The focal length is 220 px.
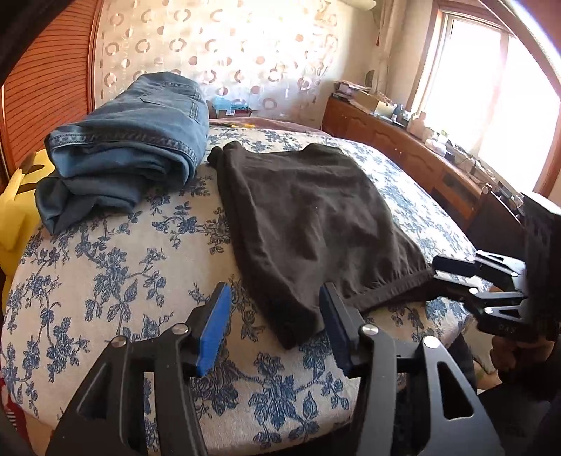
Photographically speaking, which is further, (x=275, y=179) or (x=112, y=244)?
(x=275, y=179)

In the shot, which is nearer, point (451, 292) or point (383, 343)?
point (383, 343)

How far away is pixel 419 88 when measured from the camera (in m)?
1.326

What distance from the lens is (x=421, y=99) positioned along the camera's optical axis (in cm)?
138.9

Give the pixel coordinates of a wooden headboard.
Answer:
[46, 87]

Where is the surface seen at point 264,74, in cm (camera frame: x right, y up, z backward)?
(-10.4, 151.3, -161.8)

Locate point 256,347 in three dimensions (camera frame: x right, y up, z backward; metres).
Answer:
(-0.013, -0.072, -0.128)

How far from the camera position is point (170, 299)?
0.138m

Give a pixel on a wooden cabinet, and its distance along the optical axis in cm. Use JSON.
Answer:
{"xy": [420, 154], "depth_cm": 119.2}

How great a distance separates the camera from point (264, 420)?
0.093 metres

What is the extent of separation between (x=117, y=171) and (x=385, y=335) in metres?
0.235

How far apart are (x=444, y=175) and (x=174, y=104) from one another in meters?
1.503

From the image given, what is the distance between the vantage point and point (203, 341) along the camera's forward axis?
0.070m

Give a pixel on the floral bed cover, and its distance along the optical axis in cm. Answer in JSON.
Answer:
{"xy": [105, 280], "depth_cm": 13.1}

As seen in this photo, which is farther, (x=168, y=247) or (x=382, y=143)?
(x=382, y=143)

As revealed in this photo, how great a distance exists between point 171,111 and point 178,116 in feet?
0.044

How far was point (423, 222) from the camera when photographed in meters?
0.294

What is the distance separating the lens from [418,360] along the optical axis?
2.28 inches

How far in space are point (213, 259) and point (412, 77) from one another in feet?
7.654

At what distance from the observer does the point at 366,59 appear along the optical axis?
1.643 metres
